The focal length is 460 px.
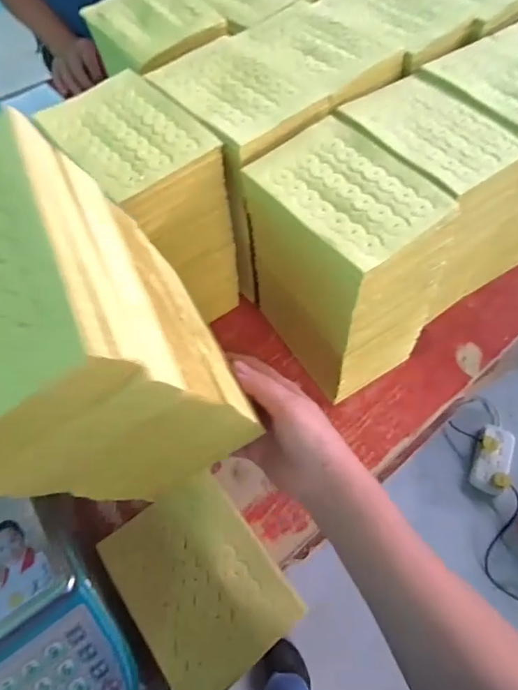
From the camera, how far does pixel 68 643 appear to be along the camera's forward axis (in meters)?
0.36

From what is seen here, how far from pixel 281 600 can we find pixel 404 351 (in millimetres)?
296

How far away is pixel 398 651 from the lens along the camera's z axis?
1.105 ft

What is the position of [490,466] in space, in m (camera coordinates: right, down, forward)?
(0.689, 0.361, 1.358)

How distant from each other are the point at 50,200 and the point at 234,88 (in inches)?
12.50

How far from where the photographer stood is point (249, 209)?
1.515ft

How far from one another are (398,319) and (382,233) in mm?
121

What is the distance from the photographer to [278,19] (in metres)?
0.53

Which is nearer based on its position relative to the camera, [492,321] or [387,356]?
[387,356]

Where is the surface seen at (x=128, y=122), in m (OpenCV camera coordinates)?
(-0.125, -0.214, 0.442)

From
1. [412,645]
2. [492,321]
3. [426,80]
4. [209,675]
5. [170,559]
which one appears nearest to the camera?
[412,645]

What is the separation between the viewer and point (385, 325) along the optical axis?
1.494 feet

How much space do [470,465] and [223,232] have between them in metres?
1.20

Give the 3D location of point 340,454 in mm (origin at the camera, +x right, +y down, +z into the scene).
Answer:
(64, 86, 359)

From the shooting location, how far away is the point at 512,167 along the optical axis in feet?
1.38

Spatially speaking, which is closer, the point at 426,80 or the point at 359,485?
the point at 359,485

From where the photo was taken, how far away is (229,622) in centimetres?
39.6

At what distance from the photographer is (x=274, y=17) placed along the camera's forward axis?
535mm

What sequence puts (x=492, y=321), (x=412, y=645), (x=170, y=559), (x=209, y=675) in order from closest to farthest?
1. (x=412, y=645)
2. (x=209, y=675)
3. (x=170, y=559)
4. (x=492, y=321)

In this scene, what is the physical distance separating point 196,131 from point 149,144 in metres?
0.04

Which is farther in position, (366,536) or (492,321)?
(492,321)

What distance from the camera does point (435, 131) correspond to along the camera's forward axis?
17.43 inches

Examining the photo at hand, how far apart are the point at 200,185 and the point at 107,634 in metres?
0.39
